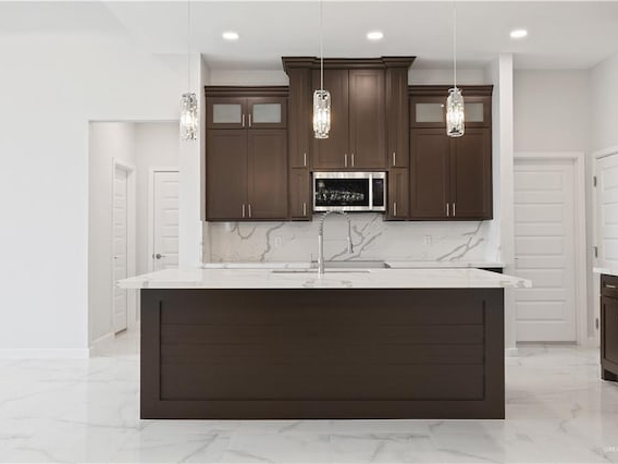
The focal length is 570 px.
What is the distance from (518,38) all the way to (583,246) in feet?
7.65

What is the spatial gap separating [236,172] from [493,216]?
2667 millimetres

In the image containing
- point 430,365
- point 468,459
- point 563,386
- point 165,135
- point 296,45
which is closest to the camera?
point 468,459

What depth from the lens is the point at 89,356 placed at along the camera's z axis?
223 inches

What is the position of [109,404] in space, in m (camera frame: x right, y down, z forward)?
(-1.38, 1.19, 3.95)

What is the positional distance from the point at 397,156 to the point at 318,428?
124 inches

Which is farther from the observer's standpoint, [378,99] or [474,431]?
[378,99]

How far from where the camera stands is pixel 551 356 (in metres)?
5.48

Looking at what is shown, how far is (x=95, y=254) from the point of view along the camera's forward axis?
591cm

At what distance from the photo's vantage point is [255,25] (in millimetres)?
4902

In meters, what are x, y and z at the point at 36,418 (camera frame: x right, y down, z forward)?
(-1.74, 1.19, 3.65)

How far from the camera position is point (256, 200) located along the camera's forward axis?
19.2ft

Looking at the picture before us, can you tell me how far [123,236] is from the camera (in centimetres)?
700

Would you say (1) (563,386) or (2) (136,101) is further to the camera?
(2) (136,101)

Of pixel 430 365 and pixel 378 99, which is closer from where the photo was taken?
pixel 430 365

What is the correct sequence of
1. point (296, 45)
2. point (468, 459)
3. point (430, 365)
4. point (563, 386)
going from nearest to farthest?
1. point (468, 459)
2. point (430, 365)
3. point (563, 386)
4. point (296, 45)

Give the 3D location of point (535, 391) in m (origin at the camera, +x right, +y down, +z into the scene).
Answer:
(1.69, 1.19, 4.21)

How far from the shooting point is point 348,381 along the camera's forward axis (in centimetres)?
354

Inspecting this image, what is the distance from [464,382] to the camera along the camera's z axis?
3513 mm

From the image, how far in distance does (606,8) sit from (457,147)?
1.81m

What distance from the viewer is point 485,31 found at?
5015 mm

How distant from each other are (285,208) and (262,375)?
8.38ft

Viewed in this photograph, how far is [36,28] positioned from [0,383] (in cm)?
329
